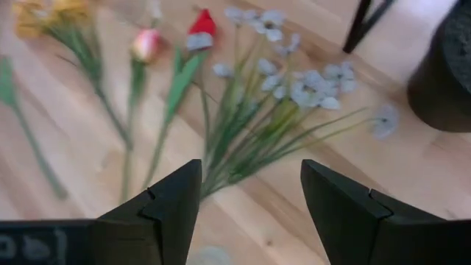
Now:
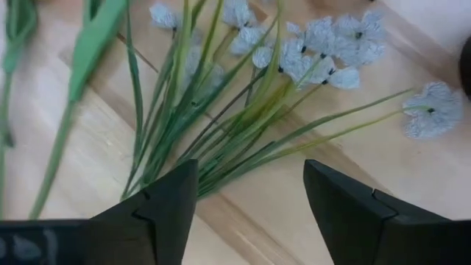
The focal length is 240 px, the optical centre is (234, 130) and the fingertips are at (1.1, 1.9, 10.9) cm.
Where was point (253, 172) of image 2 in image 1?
[277, 161]
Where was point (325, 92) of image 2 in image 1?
[319, 111]
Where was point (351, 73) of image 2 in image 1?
[334, 100]
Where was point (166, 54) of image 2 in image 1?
[223, 92]
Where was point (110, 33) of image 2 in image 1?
[189, 81]
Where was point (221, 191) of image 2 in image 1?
[256, 174]
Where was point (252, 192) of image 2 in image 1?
[276, 174]
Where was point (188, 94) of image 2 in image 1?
[236, 115]
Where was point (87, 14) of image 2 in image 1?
[176, 71]
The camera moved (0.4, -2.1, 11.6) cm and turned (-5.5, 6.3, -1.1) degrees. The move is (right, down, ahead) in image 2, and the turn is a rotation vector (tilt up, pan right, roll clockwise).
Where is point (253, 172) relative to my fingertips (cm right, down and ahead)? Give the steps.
In image 1: (277, 161)
Lens distortion: small
Without the rotation = (277, 161) rotated by (5.5, -6.3, 1.1) degrees = (250, 138)
Shift in y = 138 - 172 = -34 px
Pixels from centre = 138 - 130 = 8 px
Depth = (focal length * move down - pixels from centre * move ahead) / shift = (240 * (-2.1) - 8 * 11.6) / (-34) = (-504 - 92.8) / (-34) = -596.8 / (-34) = 17.6 cm
Right of the camera = (x - centre x) * depth / focal length = (253 - 234) * 17.6 / 240 = 1.4 cm
Down from the camera = (y - centre y) * depth / focal length = (172 - 130) * 17.6 / 240 = 3.1 cm
From the fingertips = (right, down, depth) - fingertips = (1.4, 3.1, 17.6) - (1.1, 1.9, 10.9) = (0.3, 1.2, 6.7) cm
Between the fingers? no
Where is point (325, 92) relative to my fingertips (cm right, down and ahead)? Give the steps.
In image 1: (319, 111)
Lens distortion: small
Without the rotation = (319, 111) rotated by (5.5, -6.3, 1.1) degrees = (292, 90)
Shift in x = 292 - 325 = -33 px
Pixels from centre = 292 - 234 = 58 px
Depth = (focal length * move right - pixels from centre * move ahead) / shift = (240 * 0.4 - 58 * 11.6) / (-33) = (96 - 672.8) / (-33) = -576.8 / (-33) = 17.5 cm
Right of the camera = (x - centre x) * depth / focal length = (325 - 234) * 17.5 / 240 = 6.6 cm
Down from the camera = (y - centre y) * depth / focal length = (92 - 130) * 17.5 / 240 = -2.8 cm
From the fingertips = (right, down, depth) - fingertips = (6.6, -2.8, 17.5) - (1.1, 1.9, 10.9) = (5.5, -4.7, 6.6) cm
Between the fingers? no
